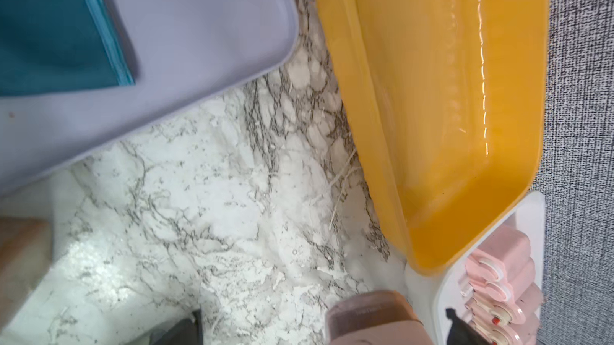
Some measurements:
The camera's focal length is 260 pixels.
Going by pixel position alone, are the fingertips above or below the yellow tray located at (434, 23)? Below
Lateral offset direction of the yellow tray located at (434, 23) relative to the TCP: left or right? Right
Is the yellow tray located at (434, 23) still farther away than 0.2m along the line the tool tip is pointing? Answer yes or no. Yes
